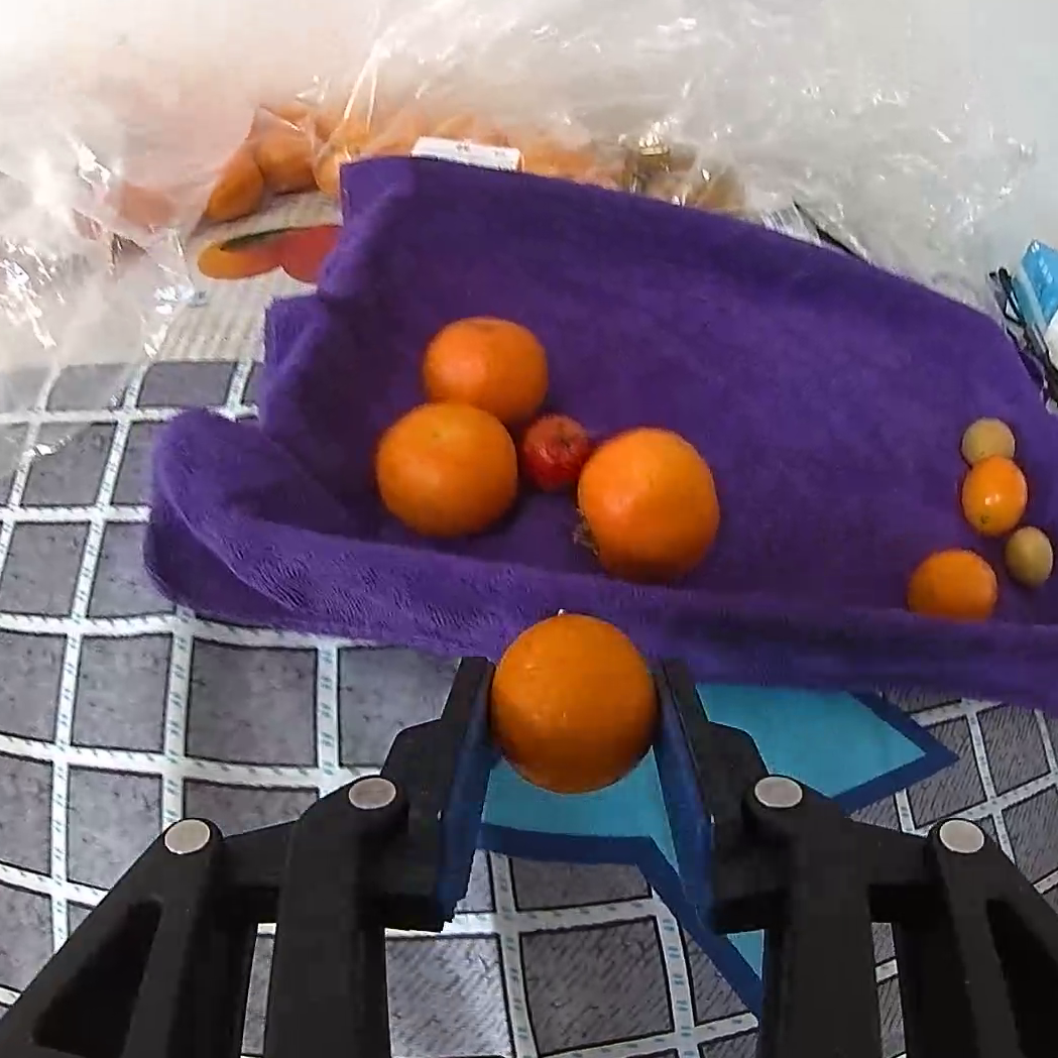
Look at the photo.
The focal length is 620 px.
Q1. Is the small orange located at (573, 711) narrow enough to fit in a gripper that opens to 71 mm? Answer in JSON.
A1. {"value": true}

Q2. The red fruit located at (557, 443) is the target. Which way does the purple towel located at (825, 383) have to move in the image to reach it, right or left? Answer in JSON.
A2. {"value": "left"}

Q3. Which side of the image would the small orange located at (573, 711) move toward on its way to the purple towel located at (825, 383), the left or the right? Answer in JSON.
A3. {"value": "right"}

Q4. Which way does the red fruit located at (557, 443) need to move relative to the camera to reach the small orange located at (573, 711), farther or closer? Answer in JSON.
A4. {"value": "closer"}

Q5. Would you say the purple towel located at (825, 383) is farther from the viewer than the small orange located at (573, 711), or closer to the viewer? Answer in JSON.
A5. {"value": "farther"}

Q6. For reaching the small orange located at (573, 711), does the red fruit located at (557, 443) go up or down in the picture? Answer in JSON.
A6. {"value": "down"}

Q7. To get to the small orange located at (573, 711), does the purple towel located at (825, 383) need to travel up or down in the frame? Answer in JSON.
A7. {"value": "down"}

